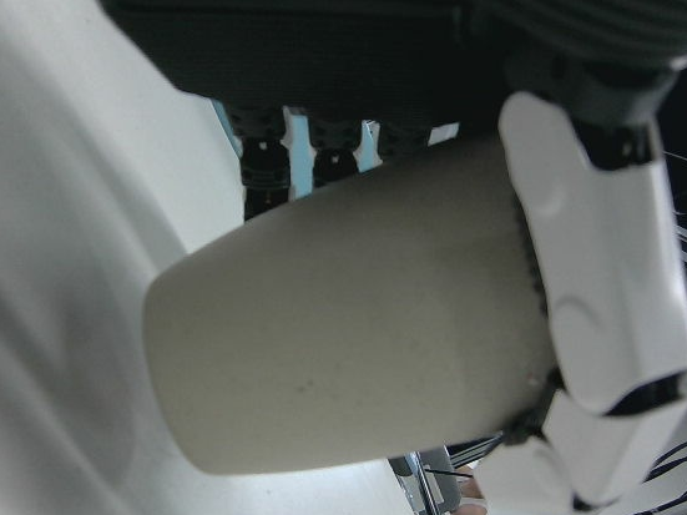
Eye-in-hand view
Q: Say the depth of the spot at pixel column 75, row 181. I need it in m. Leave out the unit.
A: 0.178
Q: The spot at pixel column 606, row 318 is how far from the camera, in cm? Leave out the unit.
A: 7.4
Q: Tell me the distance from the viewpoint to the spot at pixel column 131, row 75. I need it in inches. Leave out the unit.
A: 11.6
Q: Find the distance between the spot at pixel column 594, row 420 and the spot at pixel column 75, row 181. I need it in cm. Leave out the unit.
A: 16.0
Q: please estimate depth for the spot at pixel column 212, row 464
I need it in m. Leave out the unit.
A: 0.119
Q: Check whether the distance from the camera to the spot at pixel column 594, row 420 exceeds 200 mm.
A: No
